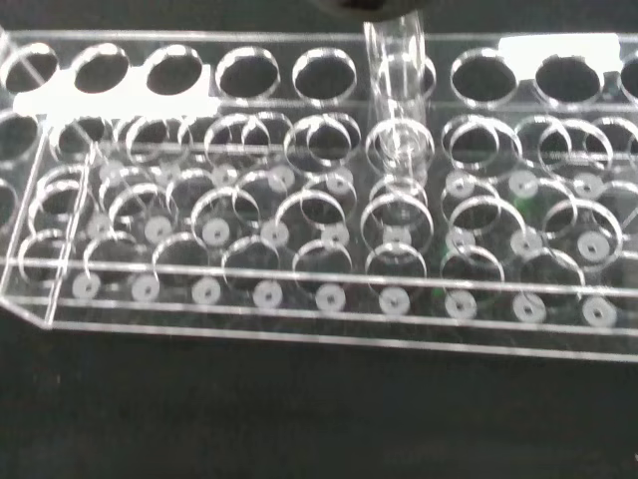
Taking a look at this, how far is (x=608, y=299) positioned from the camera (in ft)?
0.737

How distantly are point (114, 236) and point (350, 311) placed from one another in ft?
0.337

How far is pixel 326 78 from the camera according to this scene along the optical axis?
0.273 m

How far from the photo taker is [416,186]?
0.816 ft

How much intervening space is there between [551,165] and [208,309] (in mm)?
149

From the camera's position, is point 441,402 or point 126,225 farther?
point 126,225

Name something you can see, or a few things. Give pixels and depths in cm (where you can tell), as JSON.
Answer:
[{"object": "clear test tube", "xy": [397, 89]}, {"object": "rack", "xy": [299, 289], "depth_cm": 23.7}]

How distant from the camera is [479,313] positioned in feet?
0.743

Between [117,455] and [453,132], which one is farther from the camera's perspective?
[453,132]

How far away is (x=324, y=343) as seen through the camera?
0.228m

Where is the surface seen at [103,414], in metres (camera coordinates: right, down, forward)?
(-0.080, 0.064, 0.225)

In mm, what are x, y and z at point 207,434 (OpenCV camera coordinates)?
(-41, 69, 218)

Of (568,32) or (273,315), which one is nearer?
(273,315)

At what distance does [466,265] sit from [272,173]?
0.289 feet

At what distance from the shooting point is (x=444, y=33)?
282 mm

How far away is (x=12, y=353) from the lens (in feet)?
0.781

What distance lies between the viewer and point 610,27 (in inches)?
10.80

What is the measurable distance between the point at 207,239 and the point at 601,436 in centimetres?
16.1
